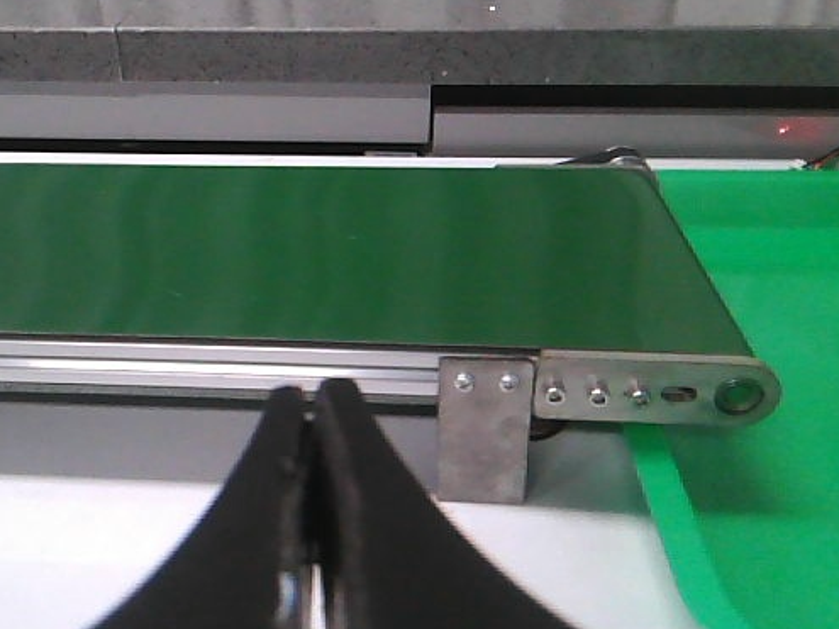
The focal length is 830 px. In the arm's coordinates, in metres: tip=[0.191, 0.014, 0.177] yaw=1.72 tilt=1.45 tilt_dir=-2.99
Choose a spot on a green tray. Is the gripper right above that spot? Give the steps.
Green tray: at (750, 502)
Going straight down, the gripper lands: below the picture
Gap right in the picture ≈ 0.158 m
Gap up in the picture ≈ 0.149 m
Picture right, in the arm's axes = (cos(yaw), sin(yaw)) = (cos(1.72), sin(1.72)) = (-0.149, 0.989)
Picture up, in the arm's axes = (-sin(yaw), cos(yaw)) = (-0.989, -0.149)
Move = gap right × picture right + gap up × picture up = 0.158 × (-0.149, 0.989) + 0.149 × (-0.989, -0.149) = (-0.171, 0.134) m
New position = tip + move = (0.191, 0.014) + (-0.171, 0.134) = (0.020, 0.148) m
Distance to move = √((-0.171)² + 0.134²) = 0.217 m
Lined up (within 0.02 m)? 0.217 ≥ 0.02, so no
